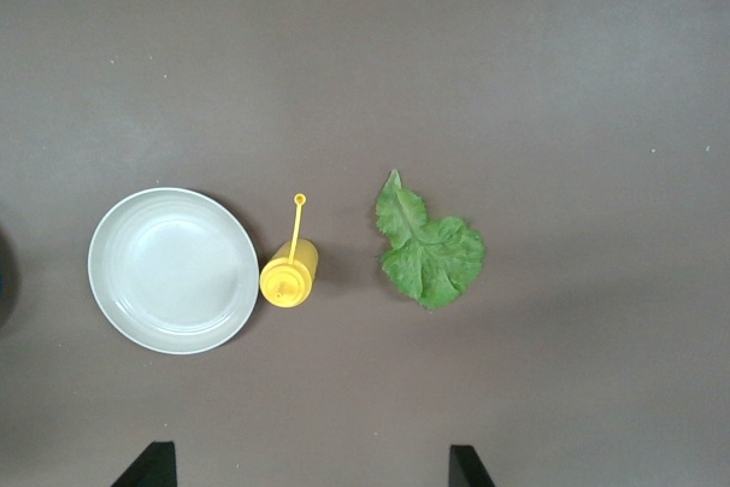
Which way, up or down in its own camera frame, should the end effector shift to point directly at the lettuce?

up

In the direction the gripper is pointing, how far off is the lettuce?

40.3 centimeters

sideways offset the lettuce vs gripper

right 11.0 centimeters

